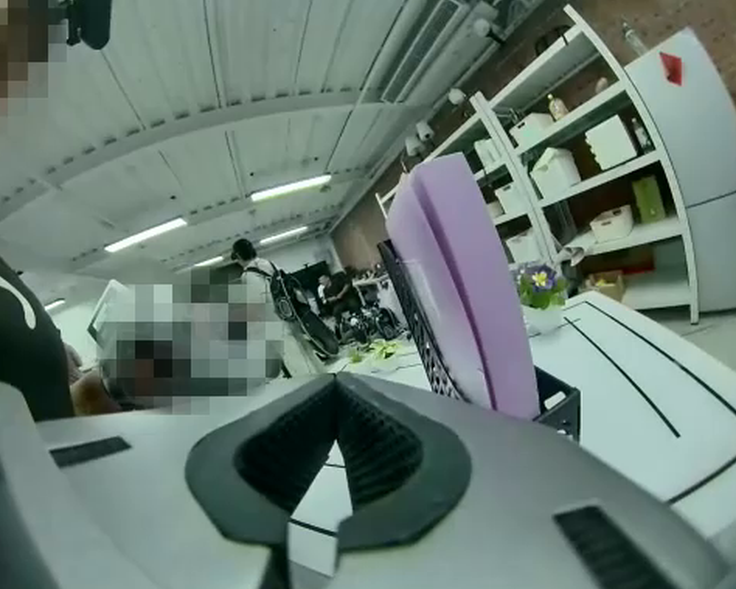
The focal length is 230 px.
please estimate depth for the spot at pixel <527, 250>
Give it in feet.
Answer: 5.9 feet
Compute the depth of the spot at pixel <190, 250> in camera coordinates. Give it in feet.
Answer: 15.2 feet
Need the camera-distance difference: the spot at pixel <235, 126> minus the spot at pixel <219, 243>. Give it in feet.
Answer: -10.7 feet
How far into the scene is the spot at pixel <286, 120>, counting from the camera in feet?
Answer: 7.0 feet
